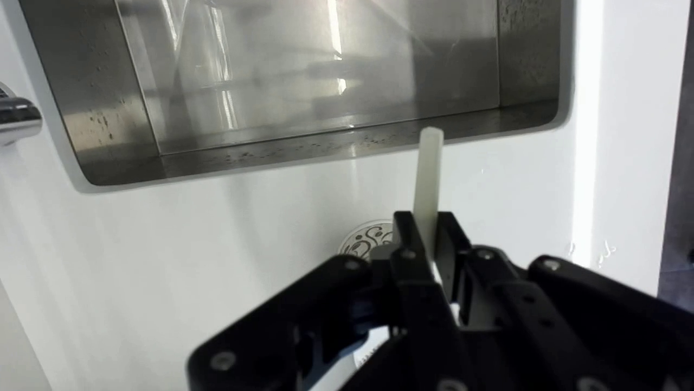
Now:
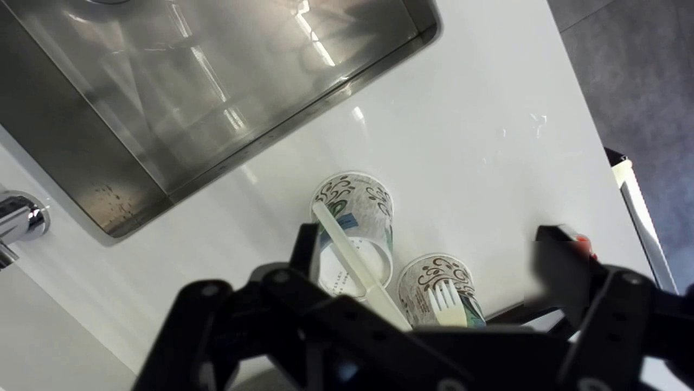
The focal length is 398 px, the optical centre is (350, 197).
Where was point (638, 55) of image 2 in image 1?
hidden
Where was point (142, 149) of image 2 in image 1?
[154, 85]
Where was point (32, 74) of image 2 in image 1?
out of view
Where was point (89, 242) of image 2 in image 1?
[58, 176]
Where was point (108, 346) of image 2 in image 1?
[18, 304]
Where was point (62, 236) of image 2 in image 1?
[28, 156]
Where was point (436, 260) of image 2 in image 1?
hidden
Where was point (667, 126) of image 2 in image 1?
hidden
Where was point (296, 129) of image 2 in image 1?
[368, 154]
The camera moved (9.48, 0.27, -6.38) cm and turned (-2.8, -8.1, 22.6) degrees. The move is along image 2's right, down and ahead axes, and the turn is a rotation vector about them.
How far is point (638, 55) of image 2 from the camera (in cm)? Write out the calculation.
Match in image 1: hidden, so can't triangulate
Depth ≈ 117.7 cm
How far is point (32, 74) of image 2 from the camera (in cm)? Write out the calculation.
Match in image 1: out of view, so can't triangulate
Depth ≈ 48.2 cm
